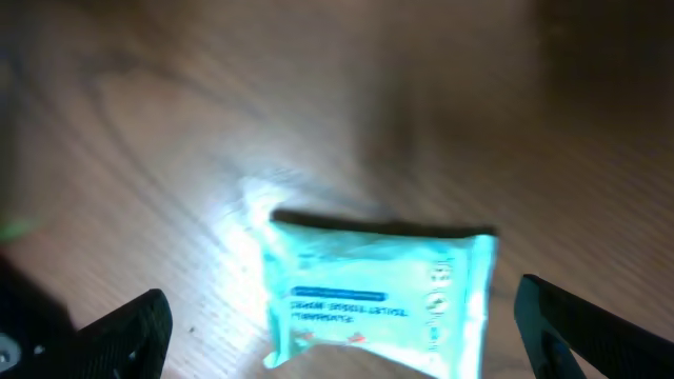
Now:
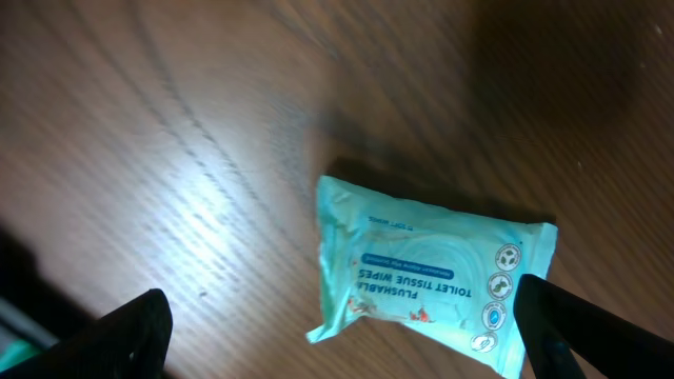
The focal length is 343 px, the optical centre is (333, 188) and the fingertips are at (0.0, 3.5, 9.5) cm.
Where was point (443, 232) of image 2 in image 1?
[369, 258]
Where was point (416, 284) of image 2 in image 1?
[348, 309]
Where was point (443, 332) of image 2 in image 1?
[386, 351]
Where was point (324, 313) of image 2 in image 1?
[274, 341]
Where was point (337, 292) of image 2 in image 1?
[278, 323]
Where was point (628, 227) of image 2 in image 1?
[577, 226]
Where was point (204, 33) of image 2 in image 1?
[154, 114]
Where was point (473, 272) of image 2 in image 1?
[405, 292]
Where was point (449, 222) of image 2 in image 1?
[374, 248]
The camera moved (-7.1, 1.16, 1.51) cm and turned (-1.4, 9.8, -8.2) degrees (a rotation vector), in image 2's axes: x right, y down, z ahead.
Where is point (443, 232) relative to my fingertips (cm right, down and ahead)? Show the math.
Match in image 1: (369, 258)
Lens distortion: small
Corrected for the turn = (369, 258) rotated by (1.4, -9.8, 8.2) degrees = (301, 249)
Parallax in x = 301 − 443 = -142 px
Pixels from centre = 301 − 333 = -32 px
Depth = (focal length × move right − pixels from centre × move ahead) / parallax = (343 × (-7.1) − (-32) × 1.51) / (-142) = (-2435.3 − (-48.32)) / (-142) = -2386.98 / (-142) = 16.8 cm
Right of the camera = (x − centre x) × depth / focal length = (443 − 333) × 16.8 / 343 = 5.4 cm
Down from the camera = (y − centre y) × depth / focal length = (232 − 188) × 16.8 / 343 = 2.2 cm
Offset = (right, down, depth) − fingertips = (5.4, 2.2, 16.8) − (0.0, 3.5, 9.5) = (5.4, -1.3, 7.3) cm
Between the fingers? no
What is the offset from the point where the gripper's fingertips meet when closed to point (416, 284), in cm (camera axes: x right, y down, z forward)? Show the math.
Match in image 1: (348, 309)
Lens distortion: small
Corrected for the turn = (348, 309) rotated by (1.4, -9.8, 8.2) degrees = (272, 298)
Parallax in x = 272 − 416 = -144 px
Pixels from centre = 272 − 333 = -61 px
Depth = (focal length × move right − pixels from centre × move ahead) / parallax = (343 × (-7.1) − (-61) × 1.51) / (-144) = (-2435.3 − (-92.11)) / (-144) = -2343.19 / (-144) = 16.3 cm
Right of the camera = (x − centre x) × depth / focal length = (416 − 333) × 16.3 / 343 = 3.9 cm
Down from the camera = (y − centre y) × depth / focal length = (284 − 188) × 16.3 / 343 = 4.6 cm
Offset = (right, down, depth) − fingertips = (3.9, 4.6, 16.3) − (0.0, 3.5, 9.5) = (3.9, 1.1, 6.8) cm
Between the fingers? no
